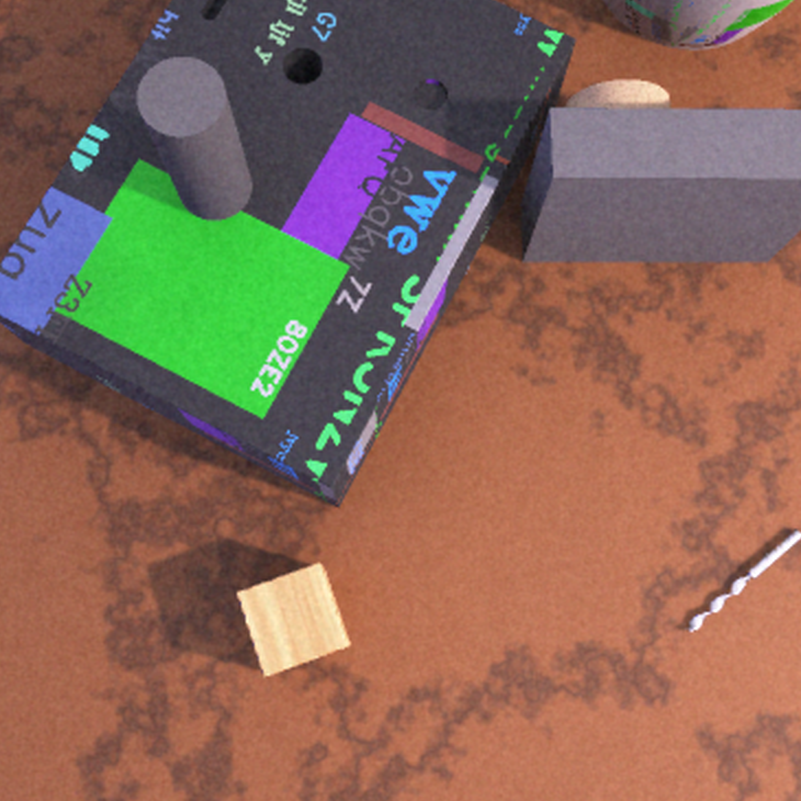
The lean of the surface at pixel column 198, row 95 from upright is 90 degrees.
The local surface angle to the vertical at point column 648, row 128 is 90 degrees.
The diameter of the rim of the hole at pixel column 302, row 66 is 0.6 inches.
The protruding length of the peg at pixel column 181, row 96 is 2.6 inches.
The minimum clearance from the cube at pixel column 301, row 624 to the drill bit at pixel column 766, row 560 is 5.1 inches.
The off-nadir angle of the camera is 13 degrees.
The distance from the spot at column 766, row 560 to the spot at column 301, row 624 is 7.2 inches.
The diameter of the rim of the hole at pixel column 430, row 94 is 0.5 inches.
